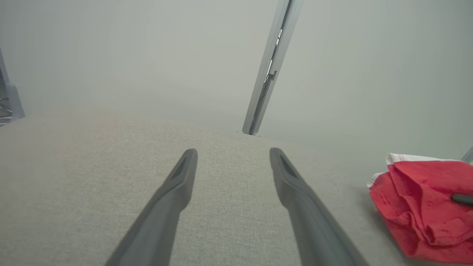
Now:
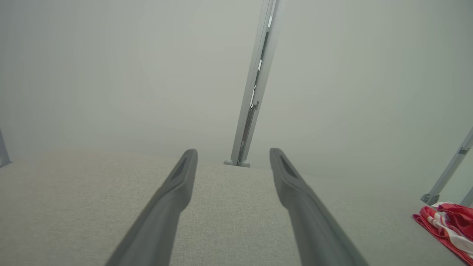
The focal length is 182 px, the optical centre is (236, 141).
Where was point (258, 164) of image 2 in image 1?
[269, 138]
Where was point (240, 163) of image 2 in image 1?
[251, 134]
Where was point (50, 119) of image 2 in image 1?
[65, 79]
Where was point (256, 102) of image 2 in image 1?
[273, 72]
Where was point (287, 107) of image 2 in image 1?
[305, 79]
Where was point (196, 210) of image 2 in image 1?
[211, 168]
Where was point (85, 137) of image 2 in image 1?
[99, 99]
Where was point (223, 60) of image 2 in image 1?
[241, 23]
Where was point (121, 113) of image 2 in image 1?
[134, 76]
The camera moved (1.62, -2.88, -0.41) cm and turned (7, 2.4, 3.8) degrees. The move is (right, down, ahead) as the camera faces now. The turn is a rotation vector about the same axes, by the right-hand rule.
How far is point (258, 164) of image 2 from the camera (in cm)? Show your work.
Same point in image 1: (269, 138)
Lens distortion: small
Corrected for the turn = (269, 138) rotated by (-7, -2.4, -3.8) degrees = (262, 158)
Disparity in y = 158 − 164 = -6 px, too small to triangulate
Estimated depth ≈ 80.0 cm
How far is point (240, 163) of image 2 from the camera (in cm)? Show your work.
Same point in image 1: (251, 134)
Lens distortion: small
Corrected for the turn = (251, 134) rotated by (-7, -2.4, -3.8) degrees = (244, 156)
Disparity in y = 156 − 163 = -7 px, too small to triangulate
Estimated depth ≈ 79.5 cm
